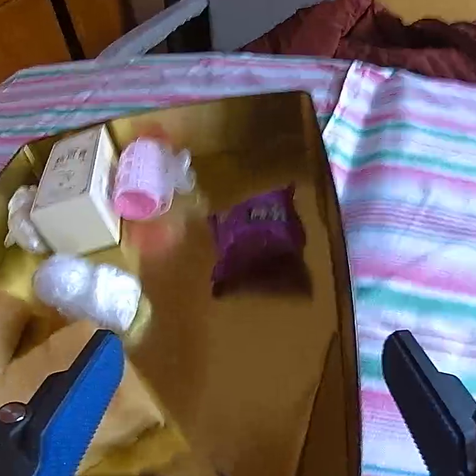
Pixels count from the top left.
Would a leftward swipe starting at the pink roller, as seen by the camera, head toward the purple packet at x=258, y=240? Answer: no
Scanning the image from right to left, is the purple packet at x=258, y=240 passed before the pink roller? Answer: yes
